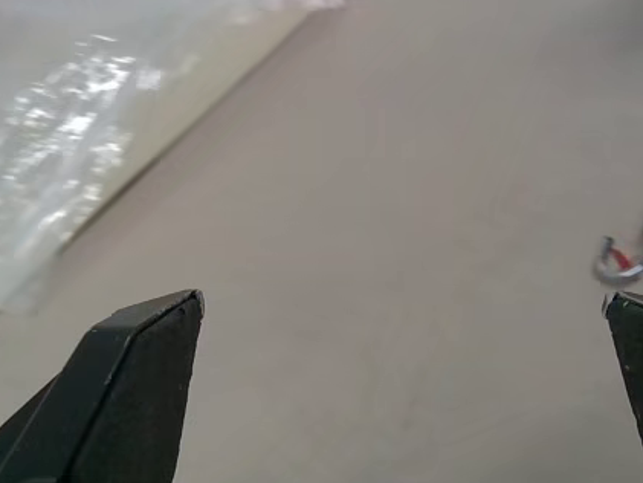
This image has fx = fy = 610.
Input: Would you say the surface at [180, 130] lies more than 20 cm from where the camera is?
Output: yes
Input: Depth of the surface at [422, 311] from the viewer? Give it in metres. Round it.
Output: The depth is 0.21 m.
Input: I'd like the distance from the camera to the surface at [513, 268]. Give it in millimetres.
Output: It's roughly 217 mm from the lens.
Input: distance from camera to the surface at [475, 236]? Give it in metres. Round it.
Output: Depth: 0.23 m.
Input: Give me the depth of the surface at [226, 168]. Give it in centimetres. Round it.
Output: 29 cm from the camera.
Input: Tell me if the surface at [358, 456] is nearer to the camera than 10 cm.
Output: no
